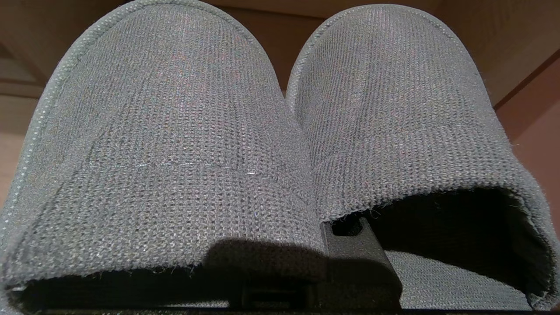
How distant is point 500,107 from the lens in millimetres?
699
